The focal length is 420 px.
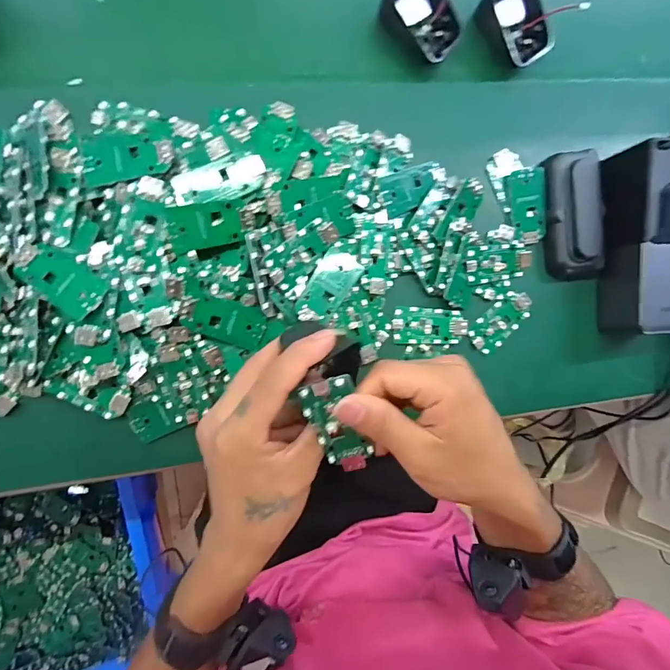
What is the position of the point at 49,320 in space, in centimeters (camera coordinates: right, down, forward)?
(-20.4, -0.9, 30.2)

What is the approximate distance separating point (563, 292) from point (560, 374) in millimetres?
77

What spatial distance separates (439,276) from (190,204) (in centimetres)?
20.3

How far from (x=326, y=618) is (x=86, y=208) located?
38.8 cm

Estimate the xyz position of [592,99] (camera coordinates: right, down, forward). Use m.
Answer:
(0.243, -0.219, 0.411)

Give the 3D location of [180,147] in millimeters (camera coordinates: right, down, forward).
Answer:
(-111, -133, 315)

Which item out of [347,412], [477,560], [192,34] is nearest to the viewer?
[347,412]

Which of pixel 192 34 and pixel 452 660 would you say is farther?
pixel 192 34

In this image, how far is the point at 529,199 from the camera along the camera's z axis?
0.374m

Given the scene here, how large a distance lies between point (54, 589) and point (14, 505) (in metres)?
0.145

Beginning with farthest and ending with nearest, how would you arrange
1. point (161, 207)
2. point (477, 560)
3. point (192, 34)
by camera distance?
point (192, 34) > point (161, 207) > point (477, 560)

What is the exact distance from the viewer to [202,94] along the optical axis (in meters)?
0.459

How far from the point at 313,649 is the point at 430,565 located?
13.6 centimetres

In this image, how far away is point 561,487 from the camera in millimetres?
787

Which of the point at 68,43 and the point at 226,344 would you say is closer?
the point at 226,344

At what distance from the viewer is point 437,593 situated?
378 mm

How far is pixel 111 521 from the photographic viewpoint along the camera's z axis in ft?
2.059

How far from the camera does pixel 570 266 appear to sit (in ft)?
1.230

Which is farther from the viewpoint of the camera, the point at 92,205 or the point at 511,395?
the point at 511,395

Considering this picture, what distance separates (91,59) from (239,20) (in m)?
0.155

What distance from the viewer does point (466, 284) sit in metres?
0.365

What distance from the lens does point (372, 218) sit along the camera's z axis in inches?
13.74

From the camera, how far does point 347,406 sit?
0.222 metres
